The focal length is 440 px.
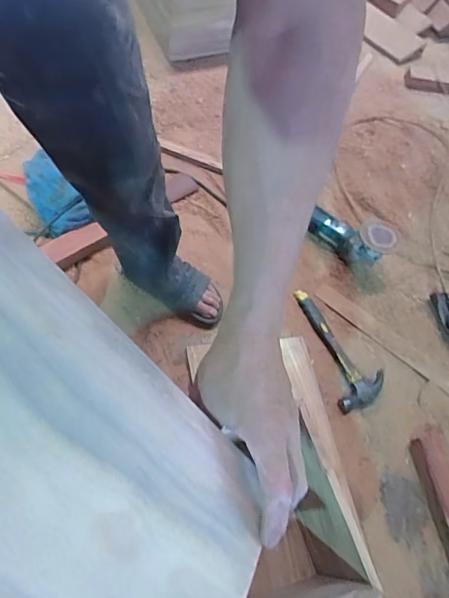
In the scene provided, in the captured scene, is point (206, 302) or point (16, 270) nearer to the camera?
point (16, 270)

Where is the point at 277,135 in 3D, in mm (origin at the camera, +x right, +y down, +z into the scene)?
(35, -113, 315)

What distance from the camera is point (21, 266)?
9.86 inches

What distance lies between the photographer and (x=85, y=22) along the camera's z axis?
1.583 ft

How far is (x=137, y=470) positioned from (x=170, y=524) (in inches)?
1.66

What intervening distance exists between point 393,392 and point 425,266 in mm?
347

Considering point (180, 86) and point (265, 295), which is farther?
point (180, 86)

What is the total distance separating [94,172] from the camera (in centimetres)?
64.1

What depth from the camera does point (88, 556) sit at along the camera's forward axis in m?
0.227

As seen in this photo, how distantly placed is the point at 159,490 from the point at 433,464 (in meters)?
0.788

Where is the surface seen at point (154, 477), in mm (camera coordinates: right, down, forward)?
(-45, 115, 273)

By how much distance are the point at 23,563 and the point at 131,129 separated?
21.55 inches

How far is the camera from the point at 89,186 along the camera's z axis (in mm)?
687

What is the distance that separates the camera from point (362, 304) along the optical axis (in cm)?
109.8

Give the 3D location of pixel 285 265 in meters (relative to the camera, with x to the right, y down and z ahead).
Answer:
(0.044, -0.025, 0.335)

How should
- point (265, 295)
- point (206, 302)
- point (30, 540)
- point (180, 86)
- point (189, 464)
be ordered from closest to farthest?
point (30, 540)
point (189, 464)
point (265, 295)
point (206, 302)
point (180, 86)

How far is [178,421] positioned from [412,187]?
1.219 m

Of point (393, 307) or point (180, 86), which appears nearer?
point (393, 307)

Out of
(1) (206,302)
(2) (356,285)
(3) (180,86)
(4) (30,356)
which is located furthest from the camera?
(3) (180,86)

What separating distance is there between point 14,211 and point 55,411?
39.85 inches

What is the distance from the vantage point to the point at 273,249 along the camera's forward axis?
333 millimetres

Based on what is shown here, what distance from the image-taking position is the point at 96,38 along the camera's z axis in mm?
499

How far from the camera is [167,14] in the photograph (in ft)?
4.239
